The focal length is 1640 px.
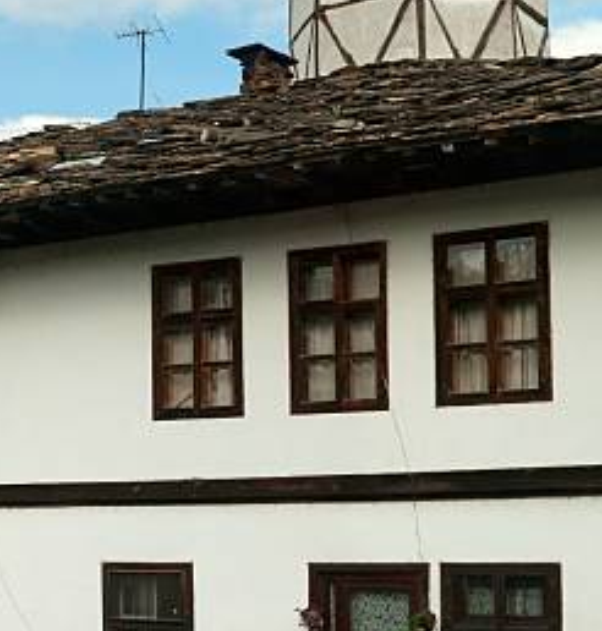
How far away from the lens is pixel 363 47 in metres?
22.9

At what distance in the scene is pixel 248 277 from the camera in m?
16.4

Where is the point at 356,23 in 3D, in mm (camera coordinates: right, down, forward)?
(789, -4160, 23176)

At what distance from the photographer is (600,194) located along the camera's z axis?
14.7 m

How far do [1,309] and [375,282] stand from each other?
4768 millimetres

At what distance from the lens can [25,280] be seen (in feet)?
59.3

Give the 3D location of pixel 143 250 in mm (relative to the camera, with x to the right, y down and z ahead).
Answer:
(-1660, -681, 17174)

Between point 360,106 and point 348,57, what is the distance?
5.80 meters

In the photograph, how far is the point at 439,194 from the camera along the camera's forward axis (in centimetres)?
1539

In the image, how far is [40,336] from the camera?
17.9 m

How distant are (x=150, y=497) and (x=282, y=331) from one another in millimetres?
2338

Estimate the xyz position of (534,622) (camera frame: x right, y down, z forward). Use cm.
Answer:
(204, 268, 1483)

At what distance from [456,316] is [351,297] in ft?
3.59

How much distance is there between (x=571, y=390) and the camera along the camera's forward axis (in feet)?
48.5

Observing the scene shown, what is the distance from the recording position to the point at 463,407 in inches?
601

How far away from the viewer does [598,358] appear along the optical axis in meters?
14.7

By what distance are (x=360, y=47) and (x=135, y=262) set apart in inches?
278

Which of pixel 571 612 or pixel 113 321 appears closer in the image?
pixel 571 612

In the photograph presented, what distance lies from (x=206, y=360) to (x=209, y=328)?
0.33 meters
